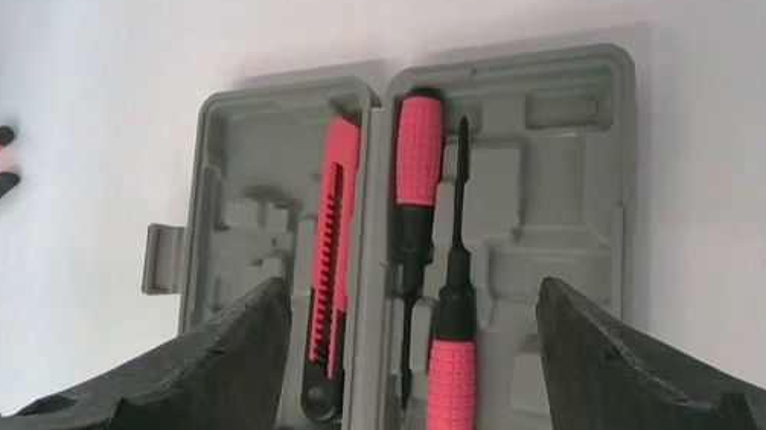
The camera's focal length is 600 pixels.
Euclidean distance, fingertips → the thick red-handled screwdriver near (451, 409)? Answer in centimeters. Round it. Leave out the unit.
Answer: 13
Euclidean distance, fingertips → the tool case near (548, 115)? Answer in centimeters. Round it. Leave out the unit.
Answer: 15
